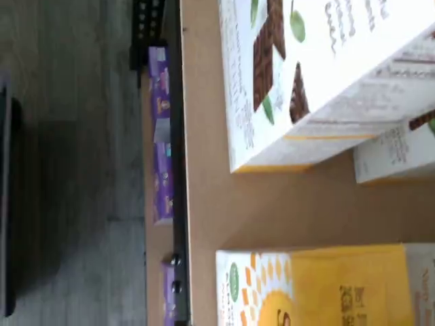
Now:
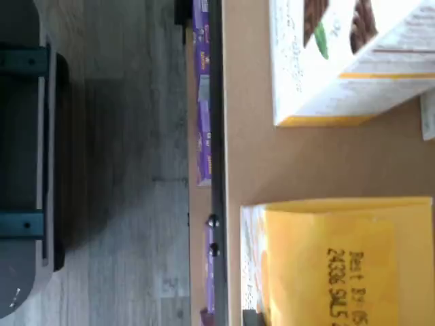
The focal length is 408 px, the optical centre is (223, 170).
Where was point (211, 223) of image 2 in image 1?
[173, 261]
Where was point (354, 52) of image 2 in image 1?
[293, 122]
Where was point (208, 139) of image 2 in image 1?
[165, 179]
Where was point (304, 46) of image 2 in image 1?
[254, 111]
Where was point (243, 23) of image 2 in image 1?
[202, 84]
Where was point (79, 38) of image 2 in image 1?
[33, 80]
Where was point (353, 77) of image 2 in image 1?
[294, 138]
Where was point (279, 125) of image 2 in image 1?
[235, 172]
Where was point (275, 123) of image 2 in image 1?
[232, 170]
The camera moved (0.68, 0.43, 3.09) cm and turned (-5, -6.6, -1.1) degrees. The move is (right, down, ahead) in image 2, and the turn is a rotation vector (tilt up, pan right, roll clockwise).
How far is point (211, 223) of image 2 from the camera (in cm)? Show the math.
Same point in image 1: (173, 261)
Lens distortion: small
With the camera's turn undone = (173, 261) rotated by (5, 6.6, 1.1) degrees = (219, 223)
Parallax in x = 219 - 211 = 8 px, too small to triangulate
Estimated depth ~ 29.2 cm
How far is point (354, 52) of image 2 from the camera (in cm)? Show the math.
Same point in image 1: (293, 122)
Lens distortion: small
With the camera's turn undone = (293, 122) rotated by (5, 6.6, 1.1) degrees = (345, 85)
Parallax in y = 85 - 52 = 33 px
Pixels from centre = 85 - 170 = -85 px
Depth = (focal length * move down - pixels from centre * move ahead) / parallax = (408 * 0.43 - (-85) * 3.09) / 33 = (175.44 - (-262.65)) / 33 = 438.09 / 33 = 13.3 cm
